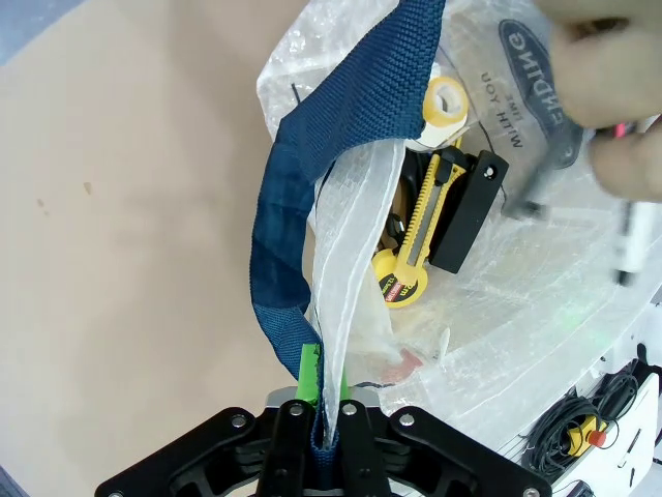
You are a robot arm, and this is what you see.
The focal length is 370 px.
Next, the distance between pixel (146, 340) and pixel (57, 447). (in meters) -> about 0.214 m
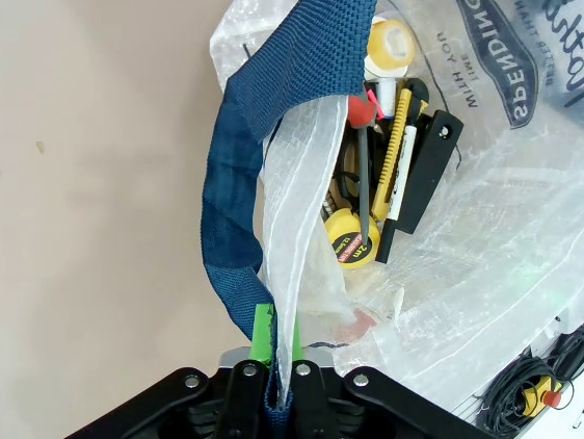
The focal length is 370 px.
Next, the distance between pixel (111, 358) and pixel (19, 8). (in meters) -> about 0.406 m
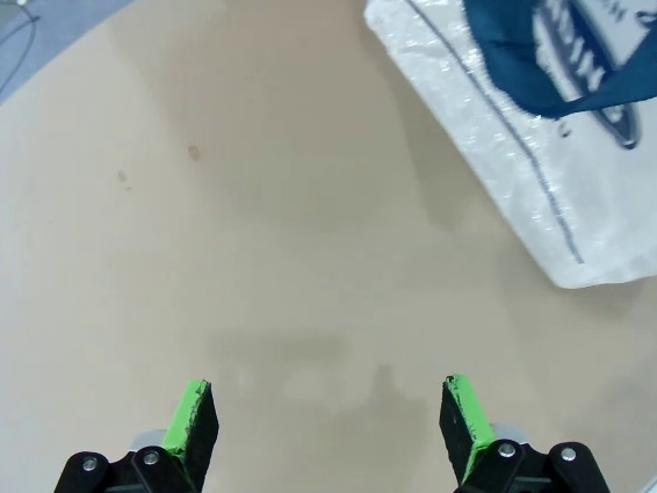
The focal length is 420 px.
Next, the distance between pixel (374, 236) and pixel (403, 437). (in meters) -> about 0.145 m
